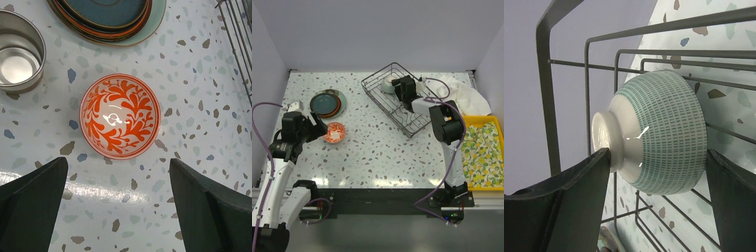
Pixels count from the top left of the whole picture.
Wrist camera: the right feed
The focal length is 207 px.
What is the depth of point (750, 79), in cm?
14.3
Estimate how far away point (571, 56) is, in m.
0.26
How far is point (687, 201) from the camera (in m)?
0.22
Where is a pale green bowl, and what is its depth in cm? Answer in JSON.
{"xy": [660, 131], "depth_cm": 12.8}
